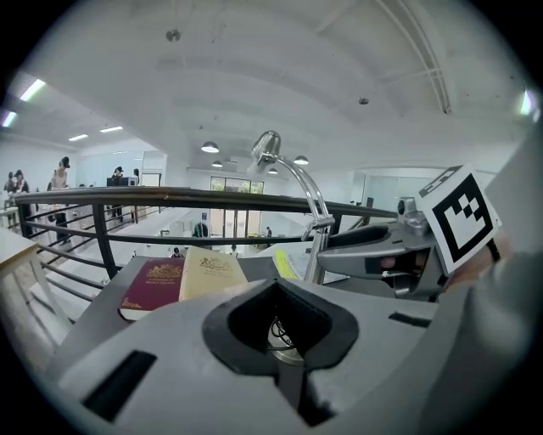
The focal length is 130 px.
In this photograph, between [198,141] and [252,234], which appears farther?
[252,234]

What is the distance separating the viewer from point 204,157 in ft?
19.110

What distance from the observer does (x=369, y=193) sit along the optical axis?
15.383ft

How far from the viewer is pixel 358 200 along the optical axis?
15.866ft

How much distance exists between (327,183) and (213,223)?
679.5 centimetres

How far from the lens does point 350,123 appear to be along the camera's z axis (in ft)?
10.474

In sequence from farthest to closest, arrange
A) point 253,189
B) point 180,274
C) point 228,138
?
point 253,189 → point 228,138 → point 180,274

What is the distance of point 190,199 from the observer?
0.493 metres

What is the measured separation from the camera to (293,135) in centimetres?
451.5

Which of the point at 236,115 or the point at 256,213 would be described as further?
the point at 256,213

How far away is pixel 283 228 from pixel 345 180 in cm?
480.2

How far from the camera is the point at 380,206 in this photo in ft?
13.943

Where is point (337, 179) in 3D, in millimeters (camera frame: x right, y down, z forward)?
(2671, -1504, 4807)

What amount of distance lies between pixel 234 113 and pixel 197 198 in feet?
14.225

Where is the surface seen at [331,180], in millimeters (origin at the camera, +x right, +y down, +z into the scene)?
(2520, -1524, 5051)

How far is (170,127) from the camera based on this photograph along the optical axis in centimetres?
301.0

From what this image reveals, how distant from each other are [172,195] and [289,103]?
13.028 ft

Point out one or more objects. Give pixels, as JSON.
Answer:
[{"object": "stem", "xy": [316, 222]}]
